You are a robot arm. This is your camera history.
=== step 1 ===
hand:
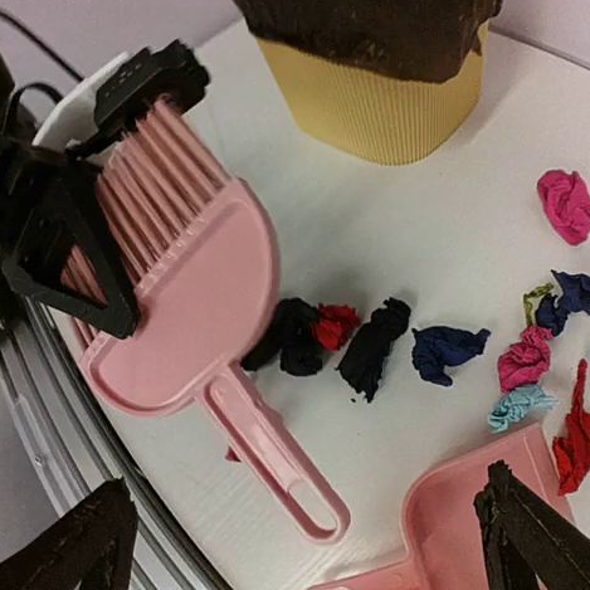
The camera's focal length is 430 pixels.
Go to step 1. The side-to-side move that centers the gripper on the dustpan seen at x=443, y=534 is 0.10 m to the right.
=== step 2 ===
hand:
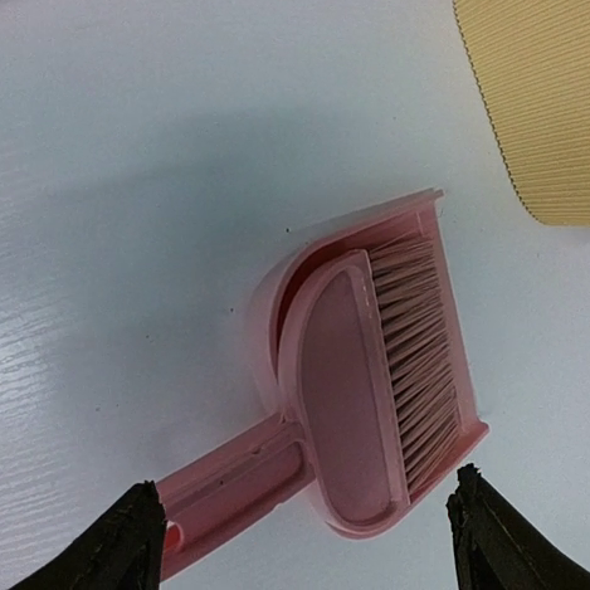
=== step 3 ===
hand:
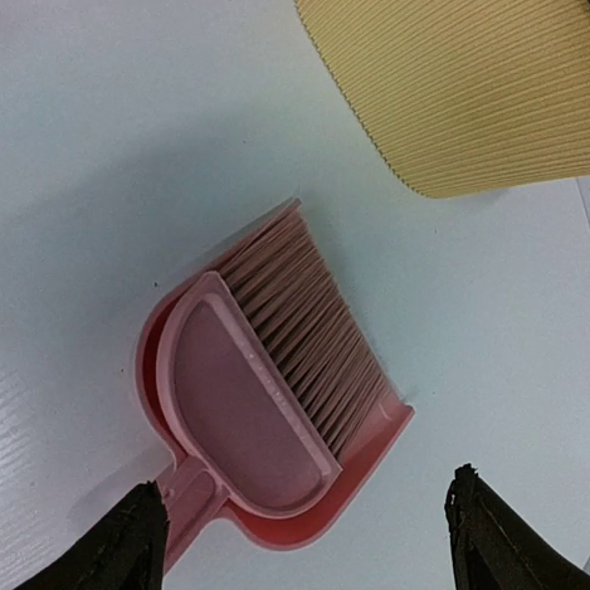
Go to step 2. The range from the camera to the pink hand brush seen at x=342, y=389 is 0.16 m.
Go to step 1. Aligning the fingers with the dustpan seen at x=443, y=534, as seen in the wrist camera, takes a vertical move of 0.19 m down.
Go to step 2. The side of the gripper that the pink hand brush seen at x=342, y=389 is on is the right.
